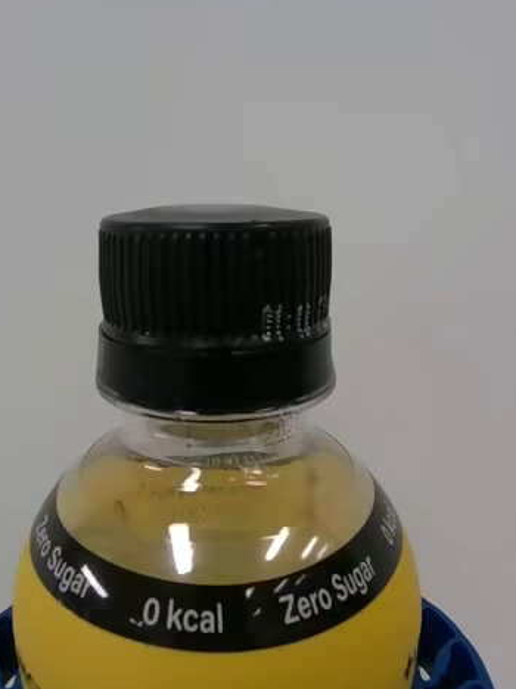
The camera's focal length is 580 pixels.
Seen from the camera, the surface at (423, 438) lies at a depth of 21.0 centimetres.
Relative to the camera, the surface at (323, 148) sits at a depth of 20.5 centimetres.
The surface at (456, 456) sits 21.1 centimetres from the camera.
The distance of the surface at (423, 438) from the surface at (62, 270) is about 14.3 centimetres.
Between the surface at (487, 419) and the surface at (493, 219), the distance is 7.0 centimetres.
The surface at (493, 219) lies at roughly 20.6 centimetres from the camera.
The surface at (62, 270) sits 20.4 centimetres from the camera.
